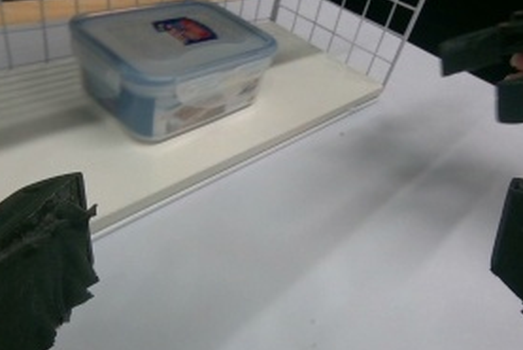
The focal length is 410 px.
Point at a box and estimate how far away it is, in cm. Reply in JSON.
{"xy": [174, 57], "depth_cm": 24.6}
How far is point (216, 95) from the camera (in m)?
0.265
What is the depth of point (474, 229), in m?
0.288
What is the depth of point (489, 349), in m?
0.217
